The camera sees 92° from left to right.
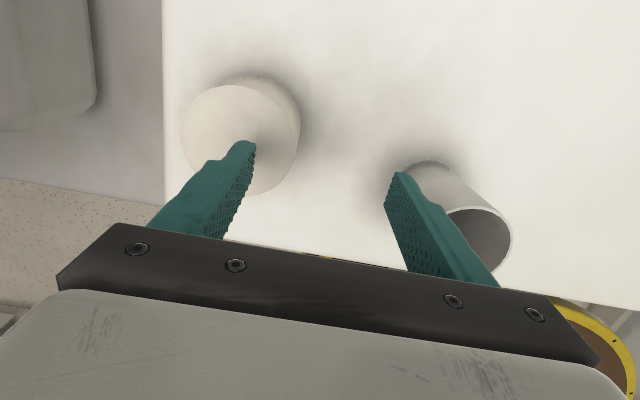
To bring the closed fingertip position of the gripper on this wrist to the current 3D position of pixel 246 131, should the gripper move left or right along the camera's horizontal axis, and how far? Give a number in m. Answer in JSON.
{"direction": "left", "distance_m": 0.048}

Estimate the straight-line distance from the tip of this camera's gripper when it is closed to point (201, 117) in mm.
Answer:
84

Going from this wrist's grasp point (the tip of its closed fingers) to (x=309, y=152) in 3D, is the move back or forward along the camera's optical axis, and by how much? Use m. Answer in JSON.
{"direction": "forward", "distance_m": 0.087}

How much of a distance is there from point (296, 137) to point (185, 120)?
7.2cm

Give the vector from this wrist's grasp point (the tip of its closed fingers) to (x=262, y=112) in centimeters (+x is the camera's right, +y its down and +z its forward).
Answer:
(-3.7, -4.0, 0.7)

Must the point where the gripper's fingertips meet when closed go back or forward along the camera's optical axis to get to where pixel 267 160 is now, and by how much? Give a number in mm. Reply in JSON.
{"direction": "forward", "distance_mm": 21}

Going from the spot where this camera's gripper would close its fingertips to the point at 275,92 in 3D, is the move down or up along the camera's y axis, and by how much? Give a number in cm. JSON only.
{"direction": "up", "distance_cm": 6.0}

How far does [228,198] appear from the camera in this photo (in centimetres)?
12.7

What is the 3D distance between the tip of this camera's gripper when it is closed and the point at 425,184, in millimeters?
94

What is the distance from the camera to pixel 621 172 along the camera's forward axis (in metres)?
0.279

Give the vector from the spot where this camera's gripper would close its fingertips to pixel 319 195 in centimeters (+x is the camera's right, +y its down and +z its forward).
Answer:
(-0.2, 1.0, 10.6)

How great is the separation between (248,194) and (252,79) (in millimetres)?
81

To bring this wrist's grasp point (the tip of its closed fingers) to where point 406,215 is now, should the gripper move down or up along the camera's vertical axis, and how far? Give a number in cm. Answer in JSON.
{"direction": "down", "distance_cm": 2.2}

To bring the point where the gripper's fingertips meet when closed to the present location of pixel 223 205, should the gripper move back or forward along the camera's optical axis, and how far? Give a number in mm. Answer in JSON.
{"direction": "back", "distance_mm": 67}

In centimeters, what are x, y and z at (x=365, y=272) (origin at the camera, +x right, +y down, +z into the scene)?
(1.1, 1.8, 7.5)

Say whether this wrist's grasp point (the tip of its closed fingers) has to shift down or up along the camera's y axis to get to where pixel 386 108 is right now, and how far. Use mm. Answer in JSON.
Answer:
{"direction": "up", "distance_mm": 60}

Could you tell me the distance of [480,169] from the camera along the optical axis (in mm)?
278

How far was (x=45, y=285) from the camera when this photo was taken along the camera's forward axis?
1580 millimetres

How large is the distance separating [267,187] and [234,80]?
2.98 inches

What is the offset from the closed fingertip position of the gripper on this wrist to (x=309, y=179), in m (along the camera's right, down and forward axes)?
(-0.011, -0.004, 0.098)
